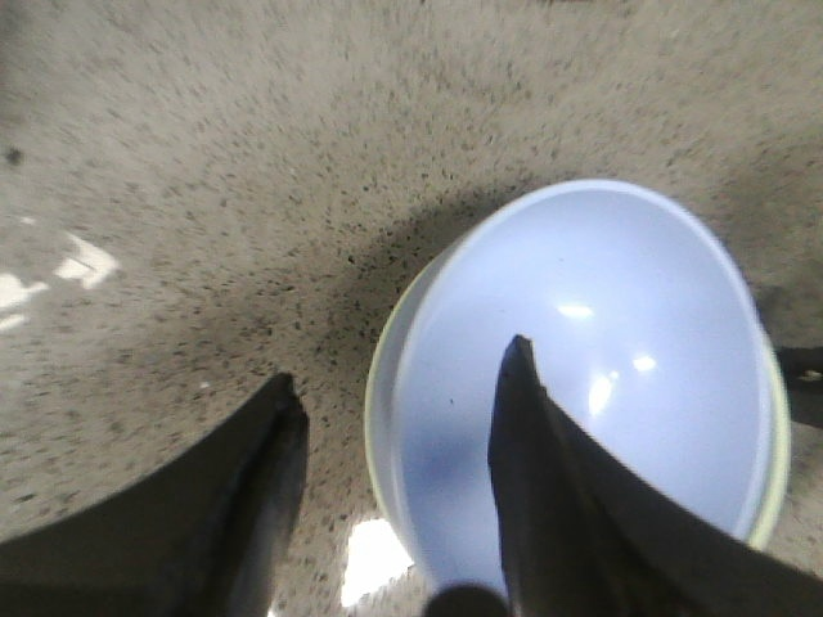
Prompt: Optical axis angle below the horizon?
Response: 79°

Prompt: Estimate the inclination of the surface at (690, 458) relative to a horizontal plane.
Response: 49°

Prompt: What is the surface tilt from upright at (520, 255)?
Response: 32°

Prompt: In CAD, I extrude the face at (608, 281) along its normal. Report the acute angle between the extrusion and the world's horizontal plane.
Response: 34°

